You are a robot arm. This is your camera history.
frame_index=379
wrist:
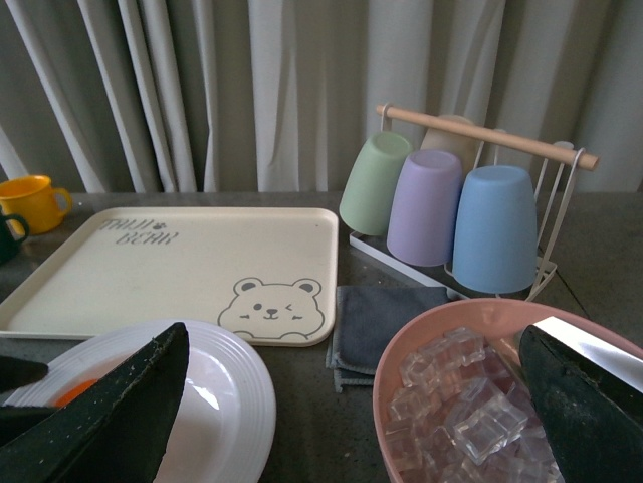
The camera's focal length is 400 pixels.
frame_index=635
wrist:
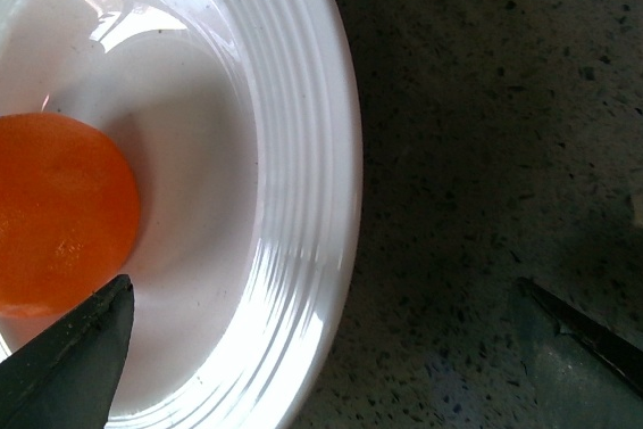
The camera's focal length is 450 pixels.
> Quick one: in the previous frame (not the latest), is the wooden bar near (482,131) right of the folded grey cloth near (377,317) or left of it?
right
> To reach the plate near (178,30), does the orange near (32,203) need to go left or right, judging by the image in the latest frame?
right
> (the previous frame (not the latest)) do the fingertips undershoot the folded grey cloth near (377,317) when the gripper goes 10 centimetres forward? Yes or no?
yes
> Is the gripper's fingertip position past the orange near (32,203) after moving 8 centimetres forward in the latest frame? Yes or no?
yes
